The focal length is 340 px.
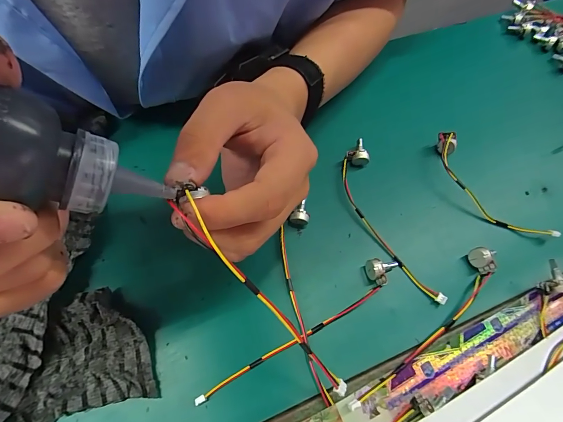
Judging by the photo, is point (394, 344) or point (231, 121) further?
point (394, 344)

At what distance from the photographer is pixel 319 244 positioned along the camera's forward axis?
28.4cm

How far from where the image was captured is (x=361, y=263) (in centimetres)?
28.0

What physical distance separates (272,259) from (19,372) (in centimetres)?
18.5

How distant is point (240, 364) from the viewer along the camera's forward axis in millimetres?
240

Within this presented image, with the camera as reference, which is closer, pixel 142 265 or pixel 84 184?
pixel 84 184

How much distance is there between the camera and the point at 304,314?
0.832 ft

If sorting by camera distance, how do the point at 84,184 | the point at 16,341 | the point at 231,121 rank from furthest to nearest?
the point at 16,341 → the point at 231,121 → the point at 84,184

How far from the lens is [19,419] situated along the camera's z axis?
8.47 inches

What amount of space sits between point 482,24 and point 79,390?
1.874ft

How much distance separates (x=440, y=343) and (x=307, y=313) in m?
0.10

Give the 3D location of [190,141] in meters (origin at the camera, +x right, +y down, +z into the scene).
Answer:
(-0.043, -0.033, 0.159)

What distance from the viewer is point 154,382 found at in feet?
0.75

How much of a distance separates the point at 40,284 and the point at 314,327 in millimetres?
176

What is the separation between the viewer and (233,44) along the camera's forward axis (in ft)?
0.86

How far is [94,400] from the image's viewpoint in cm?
22.2

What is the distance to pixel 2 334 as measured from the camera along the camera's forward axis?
0.23m

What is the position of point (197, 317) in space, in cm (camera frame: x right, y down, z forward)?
(-6.3, 8.0, 25.4)

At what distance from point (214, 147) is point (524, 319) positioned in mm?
265

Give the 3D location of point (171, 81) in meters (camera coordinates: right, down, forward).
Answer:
(-0.090, -0.107, 0.277)

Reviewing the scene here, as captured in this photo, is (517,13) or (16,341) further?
(517,13)

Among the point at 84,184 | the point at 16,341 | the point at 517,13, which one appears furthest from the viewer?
the point at 517,13

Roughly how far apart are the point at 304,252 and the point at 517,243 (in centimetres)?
20.2
